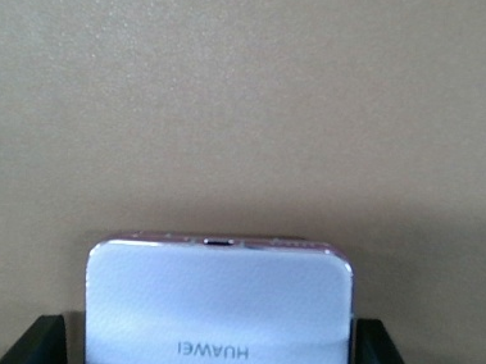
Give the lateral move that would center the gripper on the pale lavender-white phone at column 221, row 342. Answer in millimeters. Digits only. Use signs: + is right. 3
